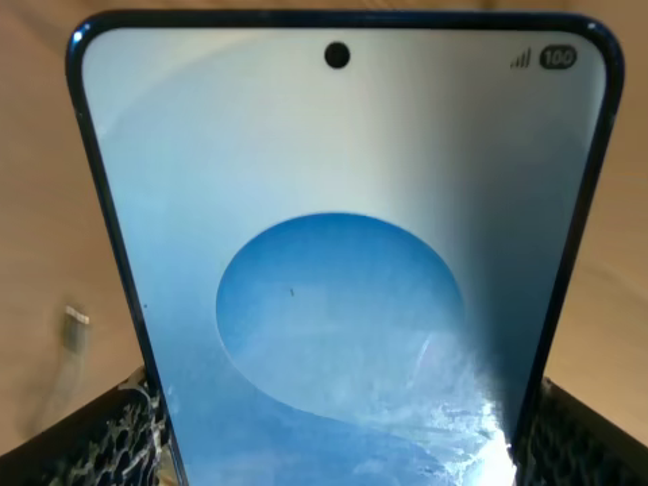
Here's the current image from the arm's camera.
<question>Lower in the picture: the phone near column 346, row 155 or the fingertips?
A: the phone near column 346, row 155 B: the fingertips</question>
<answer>B</answer>
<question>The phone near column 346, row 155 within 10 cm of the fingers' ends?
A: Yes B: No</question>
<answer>A</answer>
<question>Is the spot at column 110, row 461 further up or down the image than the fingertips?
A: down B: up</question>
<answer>A</answer>
